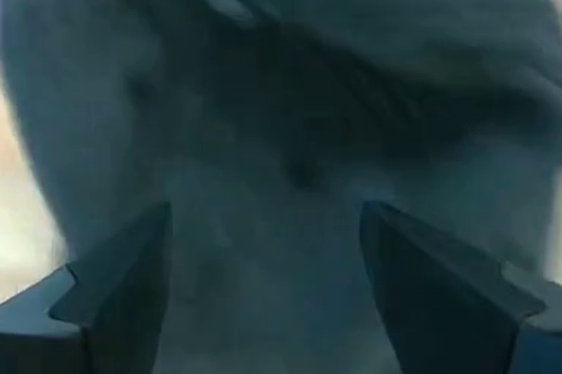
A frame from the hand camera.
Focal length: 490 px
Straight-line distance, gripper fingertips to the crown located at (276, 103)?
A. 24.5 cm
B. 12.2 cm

B.

